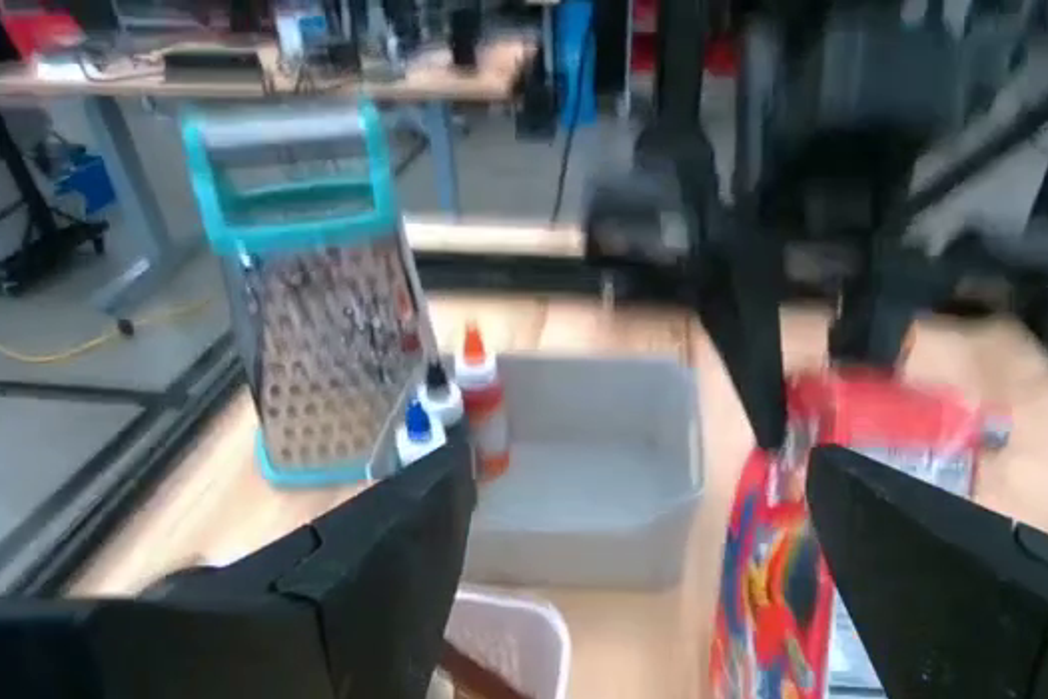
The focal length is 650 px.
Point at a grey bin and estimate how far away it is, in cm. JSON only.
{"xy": [591, 460], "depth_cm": 48.9}
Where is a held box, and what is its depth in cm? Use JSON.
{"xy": [791, 540], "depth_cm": 21.0}
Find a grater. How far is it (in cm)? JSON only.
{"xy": [318, 300], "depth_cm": 41.1}
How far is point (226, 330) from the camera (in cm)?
227.2
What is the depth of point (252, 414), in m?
0.54
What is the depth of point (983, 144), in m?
0.60
